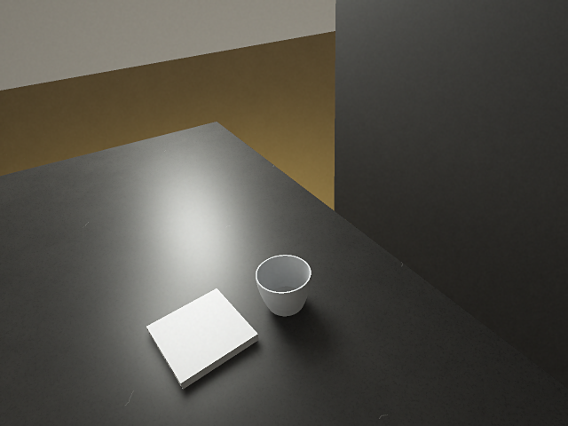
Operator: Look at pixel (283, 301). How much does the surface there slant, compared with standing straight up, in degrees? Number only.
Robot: 7
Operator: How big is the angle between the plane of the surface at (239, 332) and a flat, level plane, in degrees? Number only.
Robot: 0
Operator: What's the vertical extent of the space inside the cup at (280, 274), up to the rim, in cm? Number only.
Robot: 4.0
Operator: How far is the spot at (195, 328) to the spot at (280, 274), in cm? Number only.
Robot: 10.9
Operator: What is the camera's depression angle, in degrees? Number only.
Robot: 34
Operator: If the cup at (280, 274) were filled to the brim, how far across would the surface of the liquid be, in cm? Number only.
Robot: 5.6
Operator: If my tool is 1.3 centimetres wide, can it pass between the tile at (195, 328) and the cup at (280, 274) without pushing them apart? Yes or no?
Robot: yes
